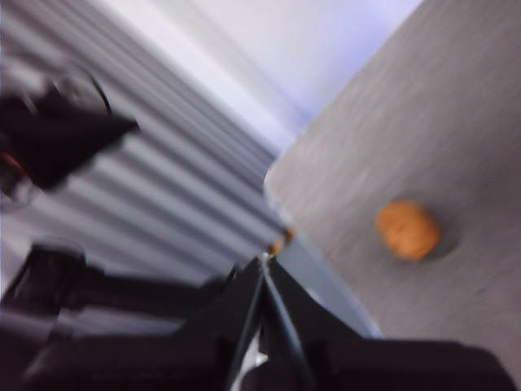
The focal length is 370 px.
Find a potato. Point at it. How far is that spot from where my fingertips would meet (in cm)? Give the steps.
Where the fingertips would meet: at (266, 265), depth ≈ 13.4 cm
Potato: at (407, 230), depth ≈ 45.4 cm
Ahead = object depth - fingertip depth = 45.4 - 13.4 = 32.0 cm
Right of the fingertips ≈ 17.3 cm
Down from the fingertips ≈ 1.8 cm
Distance = sqrt(ahead^2 + right^2 + down^2) = sqrt(32.0^2 + 17.3^2 + 1.8^2) = 36.4 cm
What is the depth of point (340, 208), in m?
0.63
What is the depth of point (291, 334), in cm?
8.4
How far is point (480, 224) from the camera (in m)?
0.45
